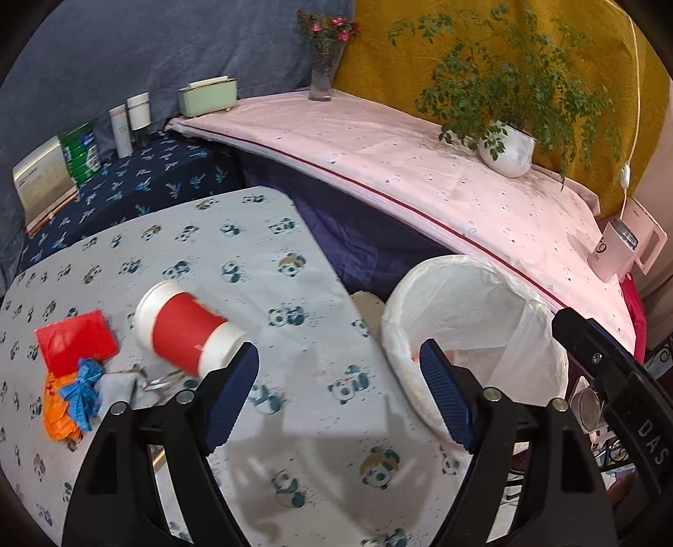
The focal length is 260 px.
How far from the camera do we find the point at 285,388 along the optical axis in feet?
0.648

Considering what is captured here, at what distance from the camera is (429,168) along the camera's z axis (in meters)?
0.476

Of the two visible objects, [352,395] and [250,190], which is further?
[250,190]

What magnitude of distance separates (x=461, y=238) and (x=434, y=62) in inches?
31.19

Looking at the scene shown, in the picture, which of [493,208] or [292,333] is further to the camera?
[493,208]

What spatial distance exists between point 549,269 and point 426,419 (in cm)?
29.9

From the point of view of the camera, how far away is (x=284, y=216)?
0.363 metres

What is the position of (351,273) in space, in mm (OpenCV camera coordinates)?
(40, 0, 764)

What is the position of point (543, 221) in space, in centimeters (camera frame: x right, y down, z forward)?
(44.2, -11.1, 41.7)

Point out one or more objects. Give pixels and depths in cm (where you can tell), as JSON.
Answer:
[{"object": "red wrapper", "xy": [76, 345]}, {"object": "white bag", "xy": [463, 263], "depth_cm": 31.8}, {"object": "green box", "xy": [206, 97], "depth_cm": 60.6}, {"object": "red-and-white paper cup", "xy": [185, 333], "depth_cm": 16.3}, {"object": "panda-print table", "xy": [303, 295], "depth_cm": 27.0}, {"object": "navy shelf", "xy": [139, 185], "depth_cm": 46.7}]

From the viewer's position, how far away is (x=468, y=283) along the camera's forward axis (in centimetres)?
33.7

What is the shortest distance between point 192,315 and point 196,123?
0.706 m

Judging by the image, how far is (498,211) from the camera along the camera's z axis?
0.400m

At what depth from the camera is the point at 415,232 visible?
1.342 ft

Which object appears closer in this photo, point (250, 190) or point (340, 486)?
point (340, 486)

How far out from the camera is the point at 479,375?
37.7 centimetres

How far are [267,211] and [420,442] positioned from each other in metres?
0.350

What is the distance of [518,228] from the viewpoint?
1.221ft
